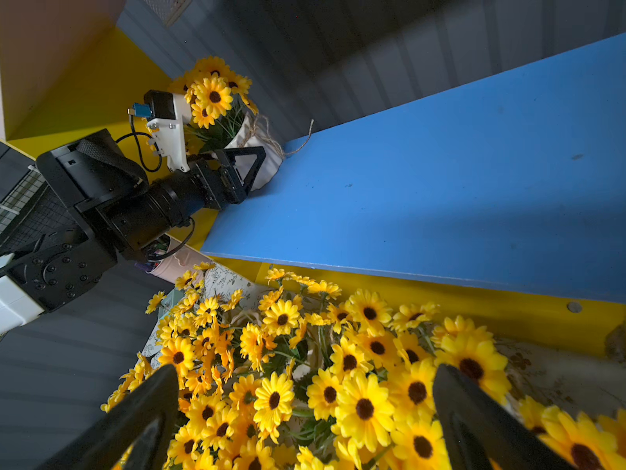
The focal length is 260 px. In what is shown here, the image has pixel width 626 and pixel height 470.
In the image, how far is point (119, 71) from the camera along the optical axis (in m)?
0.360

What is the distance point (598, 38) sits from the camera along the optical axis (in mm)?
330

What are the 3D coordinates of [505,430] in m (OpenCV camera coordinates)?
(0.047, 0.045, 0.066)

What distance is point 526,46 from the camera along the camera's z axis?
0.360 m

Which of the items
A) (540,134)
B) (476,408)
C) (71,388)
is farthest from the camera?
(71,388)

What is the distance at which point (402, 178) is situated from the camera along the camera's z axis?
0.263 metres

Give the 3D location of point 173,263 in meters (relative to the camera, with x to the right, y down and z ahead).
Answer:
(-0.323, 0.061, 0.605)

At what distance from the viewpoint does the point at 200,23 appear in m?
0.500

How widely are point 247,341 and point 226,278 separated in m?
0.348

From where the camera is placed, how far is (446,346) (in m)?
0.159

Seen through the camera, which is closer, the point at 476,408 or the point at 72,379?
the point at 476,408

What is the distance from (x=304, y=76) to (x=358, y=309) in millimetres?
464

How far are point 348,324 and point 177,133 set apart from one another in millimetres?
281

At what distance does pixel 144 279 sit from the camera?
728 millimetres

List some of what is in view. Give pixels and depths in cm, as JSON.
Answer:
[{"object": "blue board", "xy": [454, 163], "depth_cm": 23.6}]

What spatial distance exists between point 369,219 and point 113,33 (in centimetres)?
42.1

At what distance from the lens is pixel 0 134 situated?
26.4cm

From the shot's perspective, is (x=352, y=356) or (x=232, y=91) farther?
(x=232, y=91)
